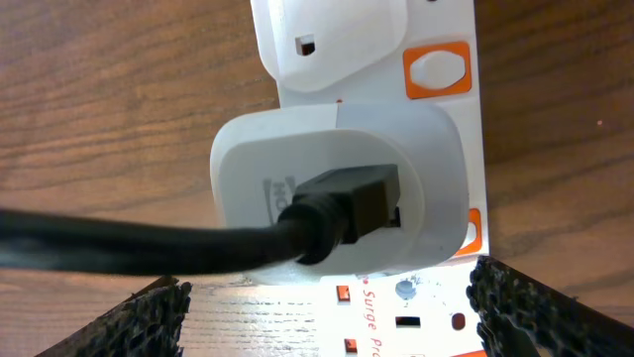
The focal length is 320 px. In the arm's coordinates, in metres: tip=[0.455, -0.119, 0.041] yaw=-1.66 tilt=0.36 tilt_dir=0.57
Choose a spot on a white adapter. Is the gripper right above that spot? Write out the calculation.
White adapter: pixel (280, 145)
Going straight down, the gripper lands at: (339, 239)
Gap right in the picture ≈ -0.006 m
Gap up in the picture ≈ 0.045 m
Picture right, in the arm's axes = (cos(yaw), sin(yaw)) = (cos(-1.66), sin(-1.66)) = (-0.089, -0.996)
Picture up, in the arm's axes = (-sin(yaw), cos(yaw)) = (0.996, -0.089)
Move = gap right · picture right + gap up · picture up = -0.006 · (-0.089, -0.996) + 0.045 · (0.996, -0.089) = (0.045, 0.002) m
Target = tip + move = (0.455, -0.119) + (0.045, 0.002) = (0.500, -0.117) m
Length of the move = √(0.045² + 0.002²) = 0.045 m
Lined up (within 0.02 m)? 0.045 ≥ 0.02, so no
